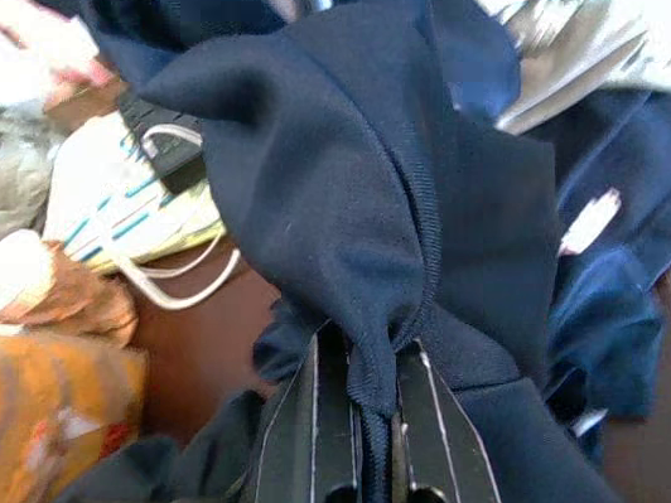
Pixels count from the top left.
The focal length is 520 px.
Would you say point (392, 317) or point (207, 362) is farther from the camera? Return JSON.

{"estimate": "point (207, 362)"}

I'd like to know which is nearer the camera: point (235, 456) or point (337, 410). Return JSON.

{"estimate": "point (337, 410)"}

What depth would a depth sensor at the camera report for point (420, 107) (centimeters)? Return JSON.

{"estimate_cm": 10.3}

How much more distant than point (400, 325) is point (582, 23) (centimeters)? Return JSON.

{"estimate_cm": 21.7}

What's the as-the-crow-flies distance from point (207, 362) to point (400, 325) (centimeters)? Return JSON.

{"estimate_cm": 41.9}

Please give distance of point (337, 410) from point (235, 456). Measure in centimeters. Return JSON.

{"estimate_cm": 24.9}

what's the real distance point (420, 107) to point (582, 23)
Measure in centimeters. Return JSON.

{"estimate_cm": 25.9}

